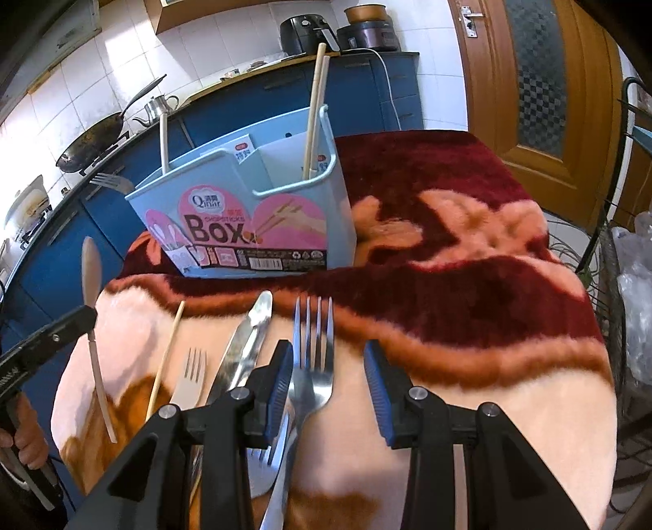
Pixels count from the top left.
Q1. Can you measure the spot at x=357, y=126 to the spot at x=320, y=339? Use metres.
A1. approx. 1.075 m

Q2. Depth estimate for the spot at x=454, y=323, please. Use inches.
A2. approx. 5.1 in

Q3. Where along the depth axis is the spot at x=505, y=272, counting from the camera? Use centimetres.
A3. approx. 13.7 cm

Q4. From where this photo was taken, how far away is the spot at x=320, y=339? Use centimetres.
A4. approx. 14.6 cm

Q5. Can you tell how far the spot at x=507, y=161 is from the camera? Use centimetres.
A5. approx. 91.2 cm

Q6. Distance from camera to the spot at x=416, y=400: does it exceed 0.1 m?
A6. no

